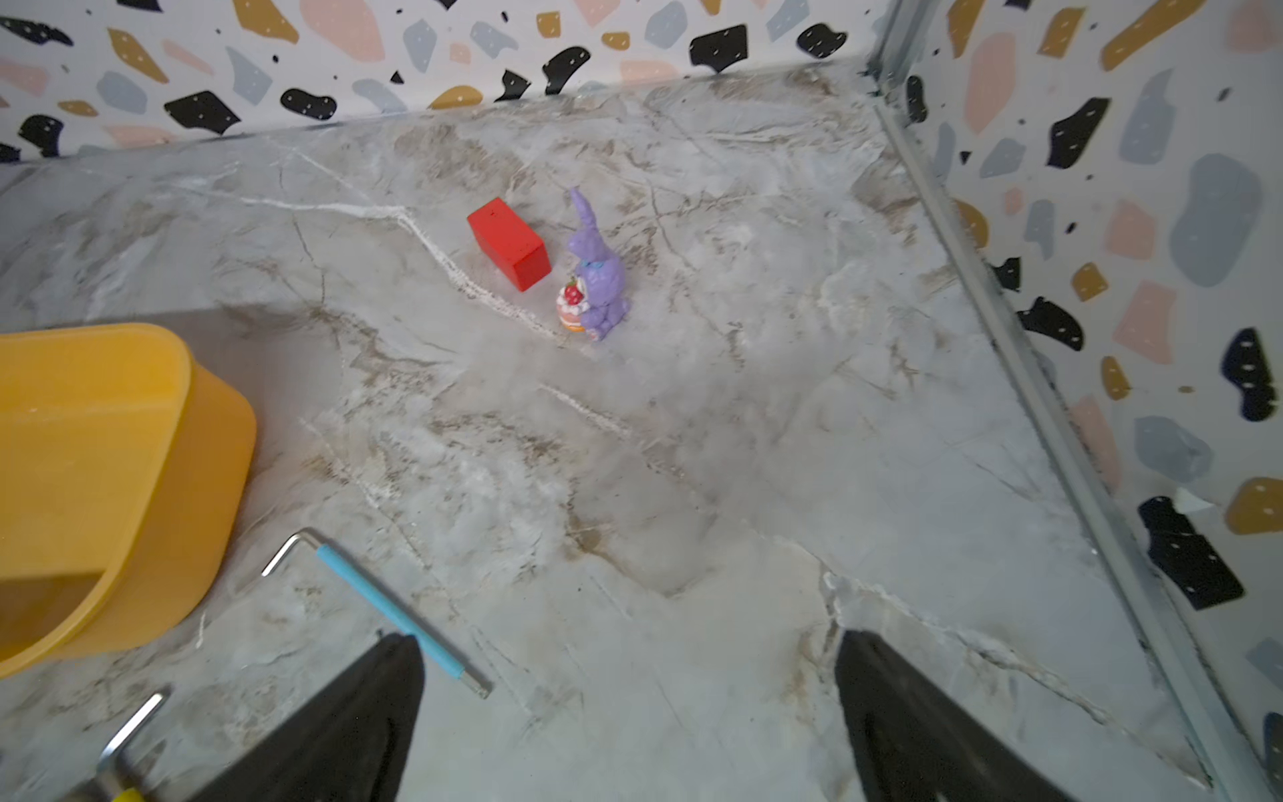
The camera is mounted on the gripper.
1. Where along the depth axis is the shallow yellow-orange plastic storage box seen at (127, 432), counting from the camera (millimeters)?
about 290 millimeters
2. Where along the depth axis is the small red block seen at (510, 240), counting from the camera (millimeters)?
about 310 millimeters
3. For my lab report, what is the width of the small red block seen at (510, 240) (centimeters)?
about 3.4 centimeters
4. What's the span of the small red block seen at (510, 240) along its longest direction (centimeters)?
about 6.4 centimeters
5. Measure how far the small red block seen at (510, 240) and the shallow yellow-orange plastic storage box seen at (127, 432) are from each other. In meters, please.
about 0.271 meters
